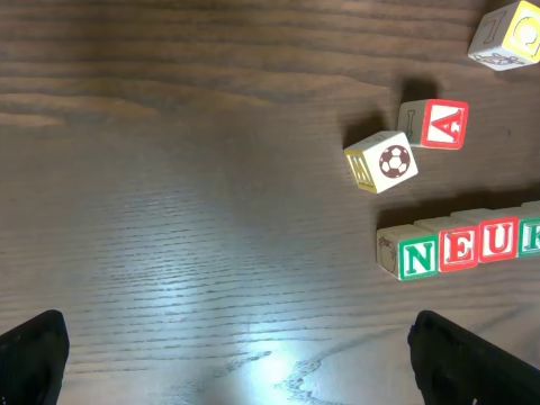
**Question:** If I wanted my jaws lined up with the cube at (x=514, y=33), how far would I slide sideways (millimetres)? No need to be exact.
**Answer:** 176 right

**Question:** please estimate depth for the cube at (x=514, y=33)
Use millimetres. No need to be exact.
**Answer:** 227

**Question:** What's the tool-frame vertical offset between the gripper's line and the cube at (x=514, y=33) (millimetres)? No need to be exact.
**Answer:** 68 up

